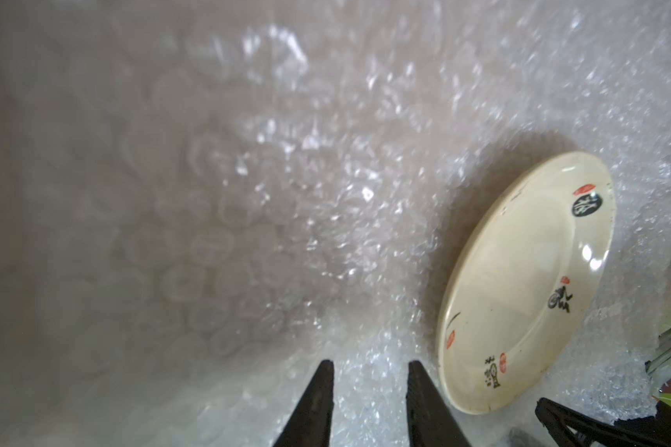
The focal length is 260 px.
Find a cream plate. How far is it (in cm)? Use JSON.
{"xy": [524, 289], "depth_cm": 17.6}
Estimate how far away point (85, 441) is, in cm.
8.6
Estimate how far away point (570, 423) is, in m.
0.175
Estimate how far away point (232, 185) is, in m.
0.084
